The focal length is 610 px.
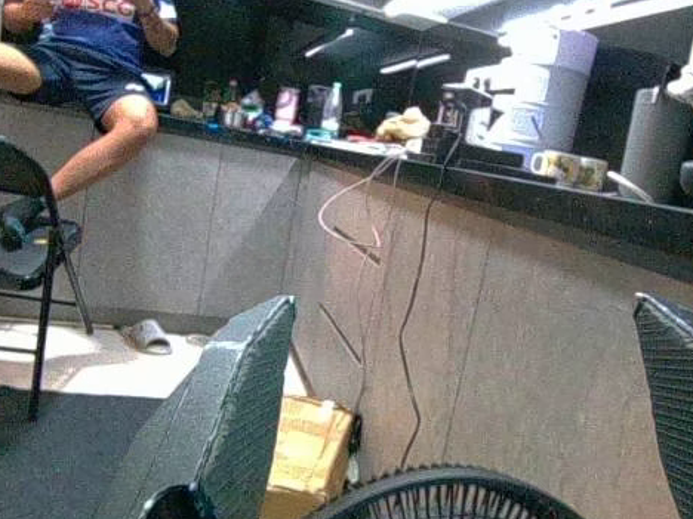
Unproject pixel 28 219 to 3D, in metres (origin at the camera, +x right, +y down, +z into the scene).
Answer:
(-0.748, -0.096, 1.479)

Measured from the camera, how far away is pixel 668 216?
555mm

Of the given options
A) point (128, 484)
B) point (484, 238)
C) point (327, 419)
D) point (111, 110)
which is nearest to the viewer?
point (128, 484)

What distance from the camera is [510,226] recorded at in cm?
85.0

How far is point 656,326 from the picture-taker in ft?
0.321

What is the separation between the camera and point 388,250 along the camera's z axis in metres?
1.274

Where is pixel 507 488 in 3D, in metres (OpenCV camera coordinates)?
(0.117, 0.167, 0.438)

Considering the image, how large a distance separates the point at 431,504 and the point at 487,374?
0.446 m

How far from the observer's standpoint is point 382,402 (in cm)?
119.8

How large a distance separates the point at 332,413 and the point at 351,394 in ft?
0.346

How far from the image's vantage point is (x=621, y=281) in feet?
2.042

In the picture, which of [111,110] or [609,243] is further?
[111,110]

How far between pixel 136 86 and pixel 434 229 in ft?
3.671

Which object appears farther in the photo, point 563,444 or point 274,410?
point 563,444

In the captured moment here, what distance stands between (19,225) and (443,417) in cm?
108.8

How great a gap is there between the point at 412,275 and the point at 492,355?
32.2 centimetres

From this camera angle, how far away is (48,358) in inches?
69.72

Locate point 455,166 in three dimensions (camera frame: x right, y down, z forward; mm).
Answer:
(187, -160, 1022)

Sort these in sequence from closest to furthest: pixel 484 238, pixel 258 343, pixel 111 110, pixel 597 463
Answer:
pixel 258 343 < pixel 597 463 < pixel 484 238 < pixel 111 110

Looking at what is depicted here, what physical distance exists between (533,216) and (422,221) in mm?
348

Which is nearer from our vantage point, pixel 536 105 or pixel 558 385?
pixel 558 385

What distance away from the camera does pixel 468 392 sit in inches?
35.39

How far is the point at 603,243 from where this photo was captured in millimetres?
659
